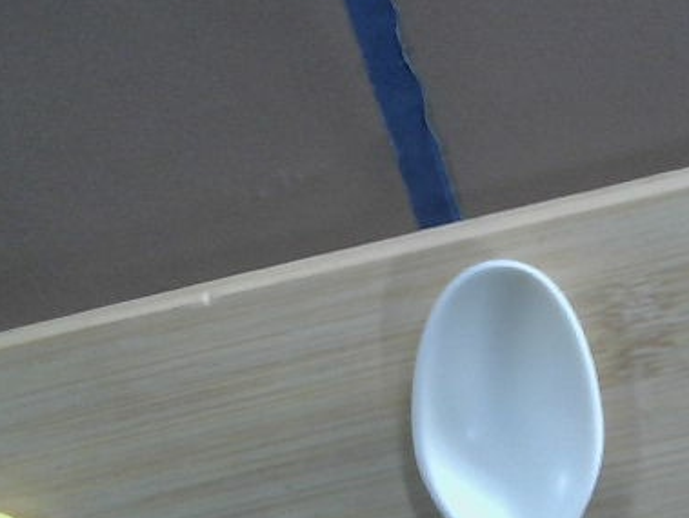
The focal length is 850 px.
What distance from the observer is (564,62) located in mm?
162

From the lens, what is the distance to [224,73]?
0.170 m

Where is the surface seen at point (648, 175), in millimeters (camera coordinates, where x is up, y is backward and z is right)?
(16, -162, 60)

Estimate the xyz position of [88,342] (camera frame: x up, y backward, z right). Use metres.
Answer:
(-0.015, -0.162, -0.047)

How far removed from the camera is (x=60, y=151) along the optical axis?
0.175m

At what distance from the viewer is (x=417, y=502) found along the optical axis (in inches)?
6.25

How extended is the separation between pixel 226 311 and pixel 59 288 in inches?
1.60

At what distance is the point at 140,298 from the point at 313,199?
40 mm

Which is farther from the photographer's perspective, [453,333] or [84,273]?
[84,273]

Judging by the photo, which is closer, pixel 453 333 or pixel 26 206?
pixel 453 333

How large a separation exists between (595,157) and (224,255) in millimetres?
77

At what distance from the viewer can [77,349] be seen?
0.163 meters

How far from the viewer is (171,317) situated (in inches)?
6.32

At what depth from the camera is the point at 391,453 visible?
0.158 metres

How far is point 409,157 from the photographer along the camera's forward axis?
0.550 feet

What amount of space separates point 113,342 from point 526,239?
78 mm

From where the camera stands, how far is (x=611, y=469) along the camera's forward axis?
154 mm

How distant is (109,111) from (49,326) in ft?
0.142

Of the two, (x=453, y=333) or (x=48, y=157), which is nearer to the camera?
(x=453, y=333)

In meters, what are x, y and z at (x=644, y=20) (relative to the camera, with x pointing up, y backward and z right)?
(0.047, -0.159, 0.059)

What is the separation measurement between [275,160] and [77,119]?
0.133ft
